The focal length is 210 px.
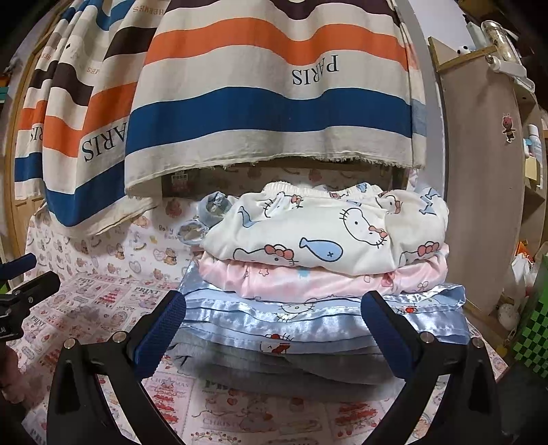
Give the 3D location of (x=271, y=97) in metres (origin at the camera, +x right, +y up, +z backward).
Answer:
(-0.004, 0.198, -0.268)

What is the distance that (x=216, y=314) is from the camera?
166 millimetres

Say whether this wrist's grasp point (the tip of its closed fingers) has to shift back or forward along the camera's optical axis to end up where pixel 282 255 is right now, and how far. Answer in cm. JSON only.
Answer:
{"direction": "forward", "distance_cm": 3.0}

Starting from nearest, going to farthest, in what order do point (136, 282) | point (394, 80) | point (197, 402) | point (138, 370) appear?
point (138, 370) < point (197, 402) < point (394, 80) < point (136, 282)

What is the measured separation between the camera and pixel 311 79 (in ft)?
1.02

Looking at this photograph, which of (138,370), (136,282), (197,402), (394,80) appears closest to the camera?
(138,370)

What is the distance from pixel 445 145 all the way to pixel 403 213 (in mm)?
352

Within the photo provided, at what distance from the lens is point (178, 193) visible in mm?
347

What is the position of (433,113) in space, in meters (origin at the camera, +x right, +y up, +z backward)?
(0.345, 0.256, -0.304)

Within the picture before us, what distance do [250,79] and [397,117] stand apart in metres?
0.23

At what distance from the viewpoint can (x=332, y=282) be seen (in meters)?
0.16

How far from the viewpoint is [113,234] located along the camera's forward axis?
0.34 meters

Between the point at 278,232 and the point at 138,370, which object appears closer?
the point at 138,370

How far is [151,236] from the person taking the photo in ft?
1.13

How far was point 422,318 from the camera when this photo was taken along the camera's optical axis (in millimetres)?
128

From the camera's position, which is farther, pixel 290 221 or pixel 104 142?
pixel 104 142

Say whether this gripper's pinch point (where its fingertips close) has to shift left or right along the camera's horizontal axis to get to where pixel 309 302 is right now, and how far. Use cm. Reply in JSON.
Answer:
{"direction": "right", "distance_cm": 2.7}

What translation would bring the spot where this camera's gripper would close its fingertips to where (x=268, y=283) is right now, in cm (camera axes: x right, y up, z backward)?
(-0.6, -0.6, -3.7)

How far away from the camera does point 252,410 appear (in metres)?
0.13

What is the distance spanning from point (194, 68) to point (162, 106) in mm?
74

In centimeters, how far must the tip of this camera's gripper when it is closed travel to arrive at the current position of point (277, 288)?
3.7

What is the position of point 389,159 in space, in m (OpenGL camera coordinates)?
(0.175, 0.109, -0.273)

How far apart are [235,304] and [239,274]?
2.6cm

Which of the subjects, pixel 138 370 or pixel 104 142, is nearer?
pixel 138 370

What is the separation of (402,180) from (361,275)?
29.4cm

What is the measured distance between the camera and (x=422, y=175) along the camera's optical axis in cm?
36.0

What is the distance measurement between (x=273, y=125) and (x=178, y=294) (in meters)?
0.28
